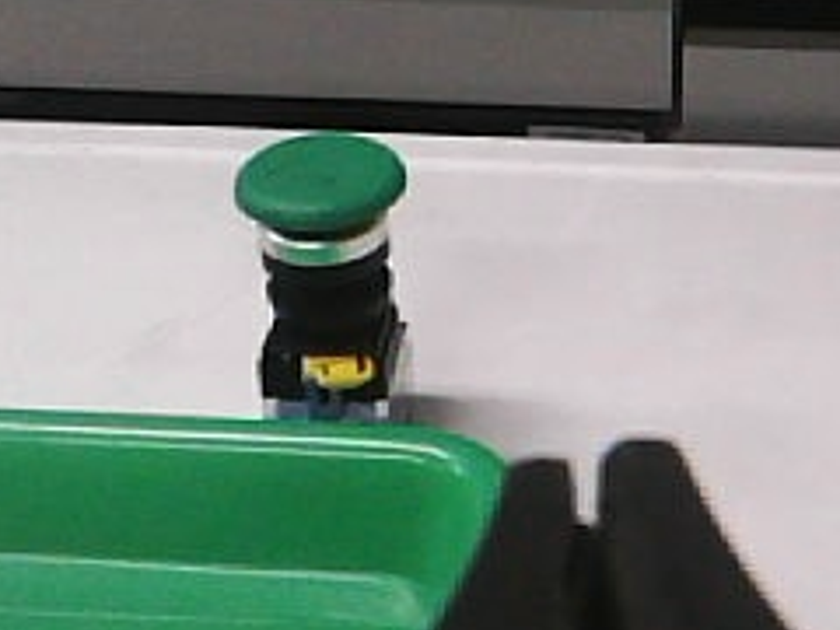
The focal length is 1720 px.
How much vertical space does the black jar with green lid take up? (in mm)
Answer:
77
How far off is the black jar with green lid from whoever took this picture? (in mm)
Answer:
375
